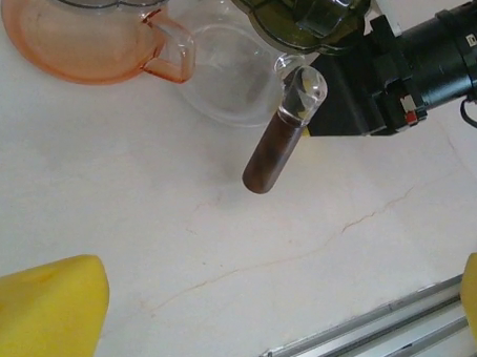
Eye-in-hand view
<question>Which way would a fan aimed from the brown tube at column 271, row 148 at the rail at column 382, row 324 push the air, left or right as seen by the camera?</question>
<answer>right</answer>
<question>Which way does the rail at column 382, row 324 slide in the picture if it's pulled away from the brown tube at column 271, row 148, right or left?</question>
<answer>right</answer>
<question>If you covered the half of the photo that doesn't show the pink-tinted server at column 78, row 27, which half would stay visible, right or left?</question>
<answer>left</answer>
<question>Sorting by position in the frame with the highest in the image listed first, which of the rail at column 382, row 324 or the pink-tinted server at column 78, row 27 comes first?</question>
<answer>the pink-tinted server</answer>
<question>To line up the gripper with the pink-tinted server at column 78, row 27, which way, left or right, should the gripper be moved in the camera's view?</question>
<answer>left</answer>
